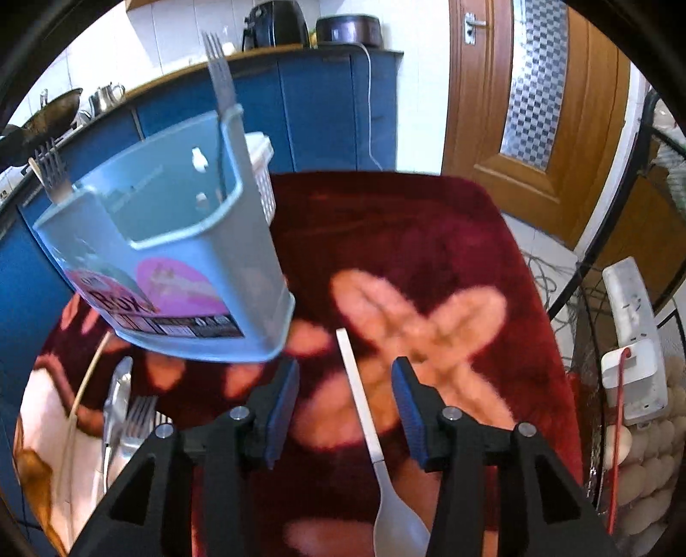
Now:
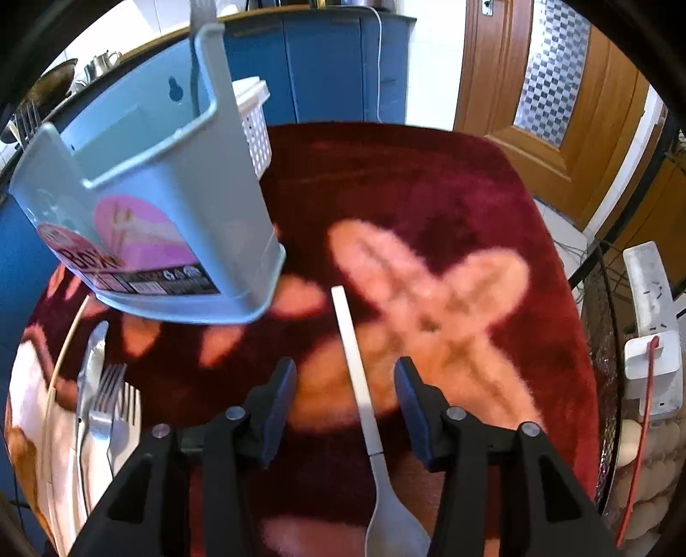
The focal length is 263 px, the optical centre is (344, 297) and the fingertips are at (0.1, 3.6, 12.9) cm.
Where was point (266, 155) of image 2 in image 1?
[271, 208]
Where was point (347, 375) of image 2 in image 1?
[352, 400]
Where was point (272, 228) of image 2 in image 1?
[283, 279]
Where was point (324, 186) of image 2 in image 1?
[324, 238]
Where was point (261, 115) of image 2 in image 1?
[266, 171]
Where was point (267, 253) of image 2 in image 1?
[281, 302]
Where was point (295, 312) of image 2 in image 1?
[305, 351]
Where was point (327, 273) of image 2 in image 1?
[331, 317]
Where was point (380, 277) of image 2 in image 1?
[377, 319]
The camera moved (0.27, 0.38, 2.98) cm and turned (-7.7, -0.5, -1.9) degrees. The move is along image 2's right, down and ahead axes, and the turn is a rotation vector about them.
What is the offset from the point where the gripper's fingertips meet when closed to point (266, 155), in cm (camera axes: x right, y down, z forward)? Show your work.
Match in image 1: (271, 208)
Lens distortion: too large to triangulate
Depth by eye ≈ 21.7 cm
Right of the camera ≈ -7.4 cm
Down from the camera ≈ -13.5 cm
From the fingertips = (right, down, depth) - fingertips = (-7.4, -13.5, 21.7) - (0.1, 3.6, 12.9) = (-7.5, -17.1, 8.8) cm
Would the fingertips close on that exact spot? no
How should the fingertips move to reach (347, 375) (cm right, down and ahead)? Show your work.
Match in image 1: (352, 400)
Lens distortion: too large to triangulate
Depth by eye ≈ 12.1 cm
Right of the camera = (x - centre x) · depth / focal length = (347 - 344) · 12.1 / 263 = 0.1 cm
Down from the camera = (y - centre y) · depth / focal length = (375 - 297) · 12.1 / 263 = 3.6 cm
From the fingertips = (right, down, depth) - fingertips = (0.1, 3.6, 12.1) - (0.1, 3.6, 12.9) = (0.0, 0.0, -0.8) cm
Would the fingertips close on that exact spot? yes
